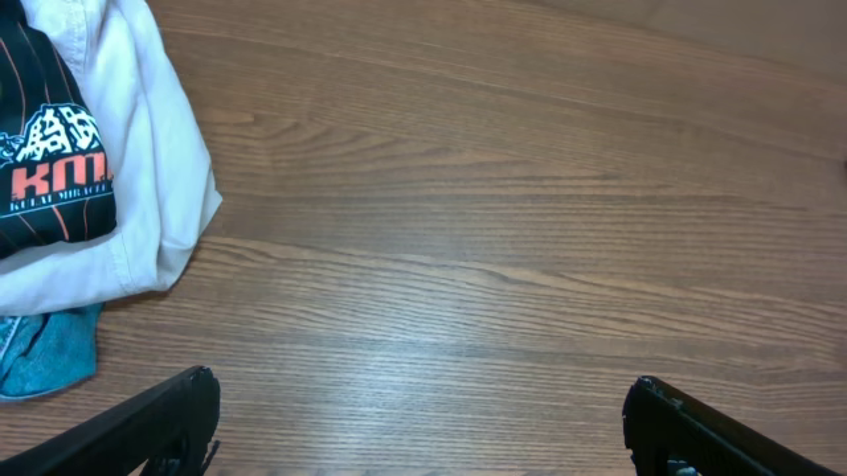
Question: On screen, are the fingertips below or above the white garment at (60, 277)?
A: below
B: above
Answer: A

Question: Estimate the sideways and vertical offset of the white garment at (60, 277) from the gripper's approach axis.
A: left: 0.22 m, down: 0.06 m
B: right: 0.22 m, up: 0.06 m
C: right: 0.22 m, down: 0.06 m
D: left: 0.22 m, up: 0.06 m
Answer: A

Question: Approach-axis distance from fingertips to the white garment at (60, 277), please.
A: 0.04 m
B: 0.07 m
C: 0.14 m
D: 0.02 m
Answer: C

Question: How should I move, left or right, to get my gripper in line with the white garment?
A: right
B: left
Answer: B

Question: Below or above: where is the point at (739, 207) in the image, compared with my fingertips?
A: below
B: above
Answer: B

